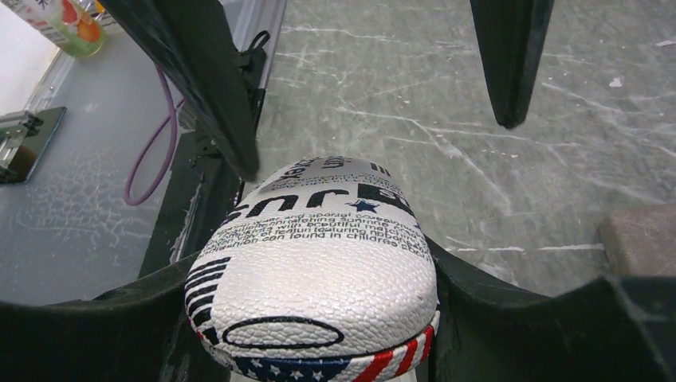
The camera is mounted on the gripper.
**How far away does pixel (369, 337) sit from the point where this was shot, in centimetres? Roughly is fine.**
Looks like 7 cm.

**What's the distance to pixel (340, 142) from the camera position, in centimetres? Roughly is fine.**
I'd estimate 44 cm.

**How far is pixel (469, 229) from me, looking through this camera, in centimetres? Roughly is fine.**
About 34 cm.

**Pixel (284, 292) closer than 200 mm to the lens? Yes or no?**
Yes

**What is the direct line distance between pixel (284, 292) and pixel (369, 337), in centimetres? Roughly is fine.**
Estimated: 2 cm.

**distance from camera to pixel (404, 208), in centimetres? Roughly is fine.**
11 cm or so.

